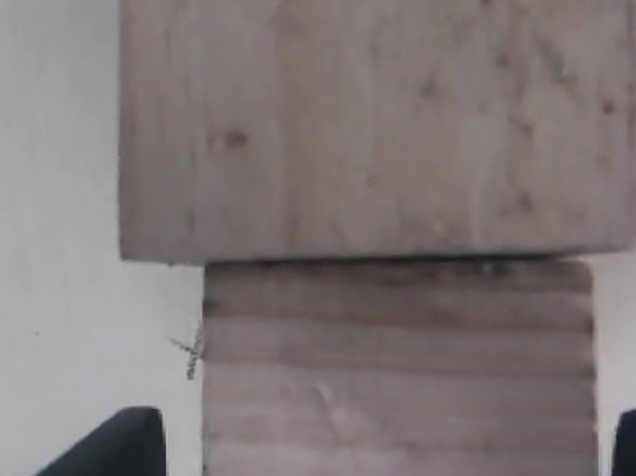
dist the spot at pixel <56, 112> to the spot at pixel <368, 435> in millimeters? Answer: Approximately 94 millimetres.
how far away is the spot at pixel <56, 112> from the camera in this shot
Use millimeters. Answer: Approximately 160 millimetres.
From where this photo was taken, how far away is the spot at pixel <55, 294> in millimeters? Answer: Approximately 158 millimetres.
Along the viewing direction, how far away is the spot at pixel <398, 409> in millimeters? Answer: Approximately 101 millimetres.
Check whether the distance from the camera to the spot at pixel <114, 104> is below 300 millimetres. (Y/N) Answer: Y.
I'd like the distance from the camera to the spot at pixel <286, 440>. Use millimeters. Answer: Approximately 102 millimetres.
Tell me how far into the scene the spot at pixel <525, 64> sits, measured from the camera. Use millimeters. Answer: Approximately 89 millimetres.
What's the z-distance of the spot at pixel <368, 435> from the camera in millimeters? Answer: Approximately 101 millimetres.
